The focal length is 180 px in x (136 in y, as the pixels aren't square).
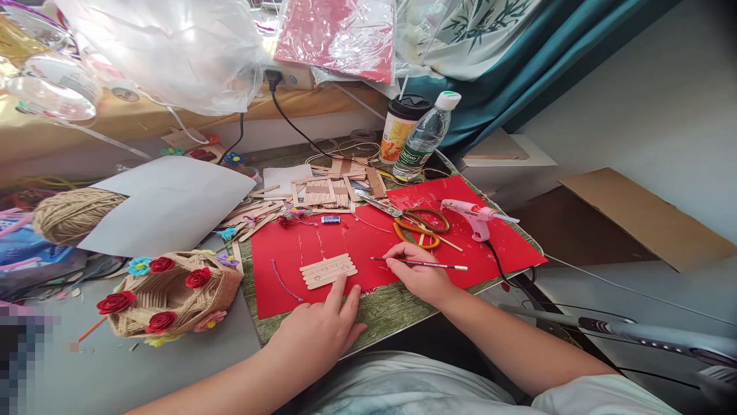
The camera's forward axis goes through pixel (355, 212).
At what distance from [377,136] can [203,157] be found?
16.60 inches

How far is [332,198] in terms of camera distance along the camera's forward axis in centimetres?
39.7

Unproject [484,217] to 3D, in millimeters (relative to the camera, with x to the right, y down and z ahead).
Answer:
(233, 13, 328)

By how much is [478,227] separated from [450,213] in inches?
2.67

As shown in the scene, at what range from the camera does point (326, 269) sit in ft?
1.080

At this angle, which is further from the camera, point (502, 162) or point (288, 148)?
point (502, 162)

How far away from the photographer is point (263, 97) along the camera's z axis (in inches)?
13.34

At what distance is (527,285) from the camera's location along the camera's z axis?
0.997m

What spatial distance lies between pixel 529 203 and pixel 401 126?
2.408 ft

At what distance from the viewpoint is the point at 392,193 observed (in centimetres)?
42.8

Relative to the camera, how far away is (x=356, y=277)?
1.077 feet

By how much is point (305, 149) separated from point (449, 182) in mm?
396

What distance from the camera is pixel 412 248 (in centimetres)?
29.3

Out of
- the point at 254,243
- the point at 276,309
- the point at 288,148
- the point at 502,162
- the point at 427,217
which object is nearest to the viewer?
the point at 276,309

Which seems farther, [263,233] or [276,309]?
[263,233]

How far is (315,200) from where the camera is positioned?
1.291 feet

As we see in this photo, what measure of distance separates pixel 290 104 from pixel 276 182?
0.205m

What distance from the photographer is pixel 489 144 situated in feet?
2.120

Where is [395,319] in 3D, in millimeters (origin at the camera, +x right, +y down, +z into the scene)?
(67, 235, 301)

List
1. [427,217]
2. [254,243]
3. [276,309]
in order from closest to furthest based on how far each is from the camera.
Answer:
1. [276,309]
2. [254,243]
3. [427,217]

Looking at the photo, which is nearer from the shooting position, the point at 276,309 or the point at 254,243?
the point at 276,309

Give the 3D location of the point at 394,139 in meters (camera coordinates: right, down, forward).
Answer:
(0.086, -0.210, 0.396)

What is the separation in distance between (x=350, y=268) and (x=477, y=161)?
1.964 ft
